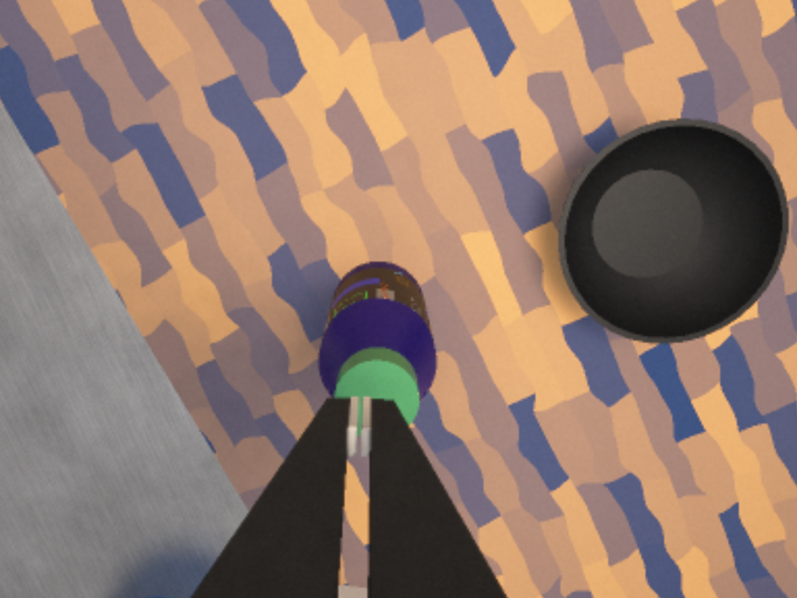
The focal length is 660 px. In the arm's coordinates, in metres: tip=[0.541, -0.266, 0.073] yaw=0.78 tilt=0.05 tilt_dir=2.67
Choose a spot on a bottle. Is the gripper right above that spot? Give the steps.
Bottle: pixel (378, 339)
Going straight down, the gripper lands at: (366, 320)
Error right in the picture ≈ 0.005 m
Error up in the picture ≈ -0.004 m
Picture right, in the arm's axes = (cos(yaw), sin(yaw)) = (cos(0.78), sin(0.78)) = (0.711, 0.703)
Picture up, in the arm's axes = (-sin(yaw), cos(yaw)) = (-0.703, 0.711)
Move = error right · picture right + error up · picture up = 0.005 · (0.711, 0.703) + (-0.004) · (-0.703, 0.711) = (0.006, 0.001) m
New position = tip + move = (0.541, -0.266) + (0.006, 0.001) = (0.547, -0.265) m
Distance to move = √(0.006² + 0.001²) = 0.006 m
Lined up (within 0.02 m)? 0.006 < 0.02, so yes
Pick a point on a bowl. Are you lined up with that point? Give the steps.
Bowl: pixel (673, 231)
Going straight down, the gripper lands at: (366, 320)
Error right in the picture ≈ 0.152 m
Error up in the picture ≈ 0.027 m
Picture right, in the arm's axes = (cos(yaw), sin(yaw)) = (cos(0.78), sin(0.78)) = (0.711, 0.703)
Picture up, in the arm's axes = (-sin(yaw), cos(yaw)) = (-0.703, 0.711)
Move = error right · picture right + error up · picture up = 0.152 · (0.711, 0.703) + 0.027 · (-0.703, 0.711) = (0.089, 0.126) m
New position = tip + move = (0.541, -0.266) + (0.089, 0.126) = (0.630, -0.140) m
Distance to move = √(0.089² + 0.126²) = 0.154 m
Lined up (within 0.02 m)? 0.154 ≥ 0.02, so no
